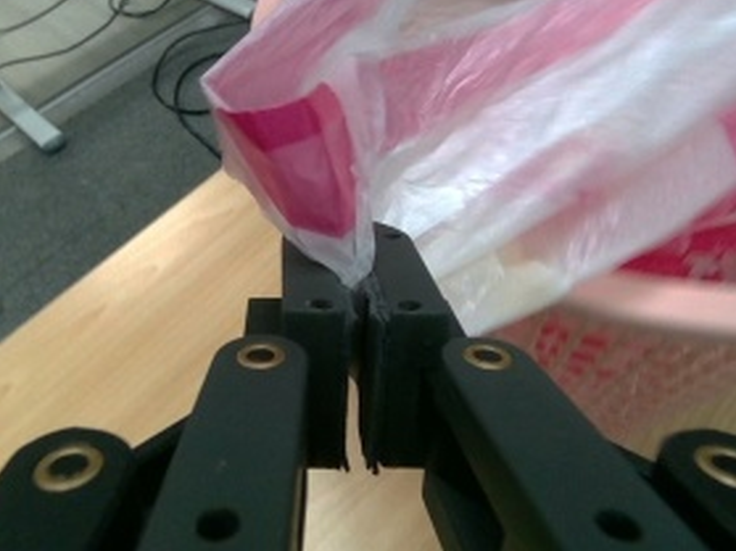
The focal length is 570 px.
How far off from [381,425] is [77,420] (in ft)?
1.219

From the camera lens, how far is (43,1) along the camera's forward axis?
1.920 metres

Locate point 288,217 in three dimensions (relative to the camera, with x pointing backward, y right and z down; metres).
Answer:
(-0.102, -0.014, -0.010)

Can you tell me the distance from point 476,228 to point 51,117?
69.02 inches

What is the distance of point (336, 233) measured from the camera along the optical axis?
0.331 feet

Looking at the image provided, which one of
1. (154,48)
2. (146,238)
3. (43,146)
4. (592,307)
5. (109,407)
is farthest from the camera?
(154,48)

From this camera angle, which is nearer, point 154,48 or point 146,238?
point 146,238

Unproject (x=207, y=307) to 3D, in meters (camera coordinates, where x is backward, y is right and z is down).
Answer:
(-0.440, -0.127, 0.025)

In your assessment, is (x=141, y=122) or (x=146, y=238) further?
(x=141, y=122)

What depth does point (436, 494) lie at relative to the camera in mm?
85

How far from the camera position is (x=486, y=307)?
13.0cm

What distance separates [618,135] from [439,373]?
9.2 cm

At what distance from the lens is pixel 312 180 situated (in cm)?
9.9

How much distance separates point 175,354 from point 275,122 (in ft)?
1.165

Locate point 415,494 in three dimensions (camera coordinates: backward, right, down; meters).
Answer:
(-0.360, 0.028, 0.136)

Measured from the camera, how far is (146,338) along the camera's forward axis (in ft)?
1.391

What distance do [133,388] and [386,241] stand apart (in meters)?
0.349

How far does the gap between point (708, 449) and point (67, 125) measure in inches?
69.67

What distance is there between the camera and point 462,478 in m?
0.081

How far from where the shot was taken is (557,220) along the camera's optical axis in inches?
5.47

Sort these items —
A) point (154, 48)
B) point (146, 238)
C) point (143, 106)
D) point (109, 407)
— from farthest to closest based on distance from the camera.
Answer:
point (154, 48) > point (143, 106) > point (146, 238) > point (109, 407)

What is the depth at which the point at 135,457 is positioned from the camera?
0.062m

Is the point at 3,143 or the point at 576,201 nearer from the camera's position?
the point at 576,201
